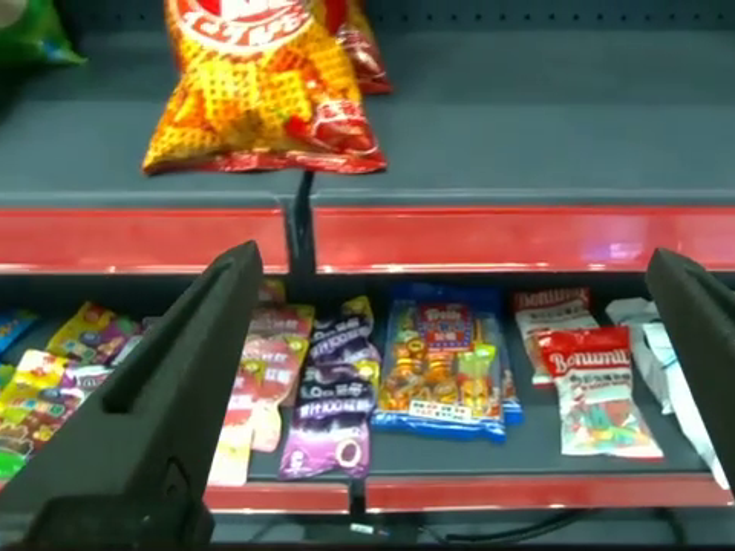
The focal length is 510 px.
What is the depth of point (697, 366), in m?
0.107
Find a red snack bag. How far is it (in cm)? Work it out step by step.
Location: (585, 354)
Edge pixels: (583, 329), (612, 455)
Size in pixels = √((612 − 583)² + (455 − 329)²) = 129 px
Real size ≈ 15.7 cm
Depth = focal length × real size / size in pixels = 510 × 15.7 / 129 = 62.1 cm
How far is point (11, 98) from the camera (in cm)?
38.6
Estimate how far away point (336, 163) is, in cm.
30.7
